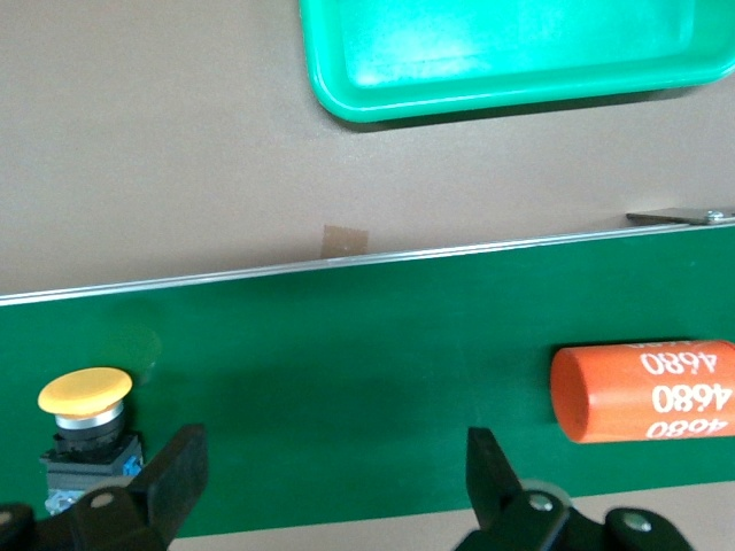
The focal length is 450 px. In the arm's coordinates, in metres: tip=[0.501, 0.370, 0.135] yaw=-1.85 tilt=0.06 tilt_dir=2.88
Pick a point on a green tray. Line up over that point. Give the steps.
Green tray: at (504, 68)
Where the gripper would land: (348, 367)
Gap right in the image ≈ 0.096 m
Gap up in the image ≈ 0.166 m
Image right, in the arm's axes = (cos(yaw), sin(yaw)) = (cos(-1.85), sin(-1.85)) = (-0.276, -0.961)
Image up, in the arm's axes = (-sin(yaw), cos(yaw)) = (0.961, -0.276)
Move = gap right · image right + gap up · image up = 0.096 · (-0.276, -0.961) + 0.166 · (0.961, -0.276) = (0.133, -0.138) m
Goal = tip + move = (0.501, 0.370) + (0.133, -0.138) = (0.634, 0.232) m
Distance to move = √(0.133² + (-0.138)²) = 0.192 m
Lined up before the move (within 0.02 m)? 0.192 ≥ 0.02, so no
